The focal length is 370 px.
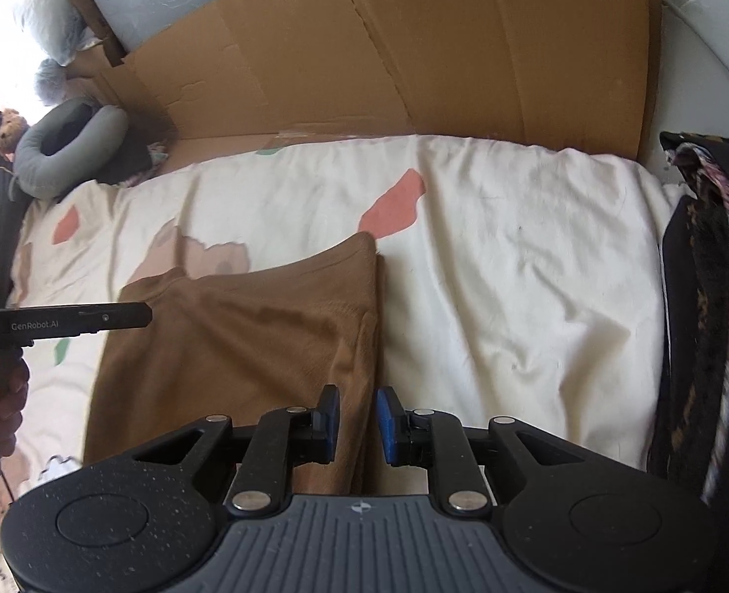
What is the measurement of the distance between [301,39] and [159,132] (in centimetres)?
46.9

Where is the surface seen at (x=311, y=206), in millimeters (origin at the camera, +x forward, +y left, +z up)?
(331, 49, 83)

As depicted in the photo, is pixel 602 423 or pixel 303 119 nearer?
pixel 602 423

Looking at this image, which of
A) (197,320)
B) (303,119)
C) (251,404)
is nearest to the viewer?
(251,404)

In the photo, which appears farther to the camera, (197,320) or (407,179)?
(407,179)

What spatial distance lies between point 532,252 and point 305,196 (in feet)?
0.711

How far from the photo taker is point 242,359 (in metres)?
0.233

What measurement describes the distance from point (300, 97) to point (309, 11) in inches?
5.07

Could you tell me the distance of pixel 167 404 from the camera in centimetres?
21.2

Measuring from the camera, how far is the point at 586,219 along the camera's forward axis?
0.712 ft

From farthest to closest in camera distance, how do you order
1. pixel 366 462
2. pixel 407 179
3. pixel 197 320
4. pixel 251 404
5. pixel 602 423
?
pixel 407 179 → pixel 197 320 → pixel 251 404 → pixel 366 462 → pixel 602 423

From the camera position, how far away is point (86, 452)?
202 millimetres

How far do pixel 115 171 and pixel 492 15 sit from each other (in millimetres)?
655

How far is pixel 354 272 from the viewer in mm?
242

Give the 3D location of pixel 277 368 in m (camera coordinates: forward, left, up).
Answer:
(0.222, 0.054, -0.044)

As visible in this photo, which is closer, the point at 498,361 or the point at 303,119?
the point at 498,361

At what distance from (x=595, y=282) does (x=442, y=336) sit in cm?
10.4

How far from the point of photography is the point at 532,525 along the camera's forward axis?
0.153ft

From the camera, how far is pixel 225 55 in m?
0.389

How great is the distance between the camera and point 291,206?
34.1 cm

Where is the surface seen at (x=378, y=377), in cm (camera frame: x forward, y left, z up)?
(21.2, -0.8, -4.7)

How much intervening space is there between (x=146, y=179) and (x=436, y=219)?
55.7 cm

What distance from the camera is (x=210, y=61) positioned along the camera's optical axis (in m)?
0.410
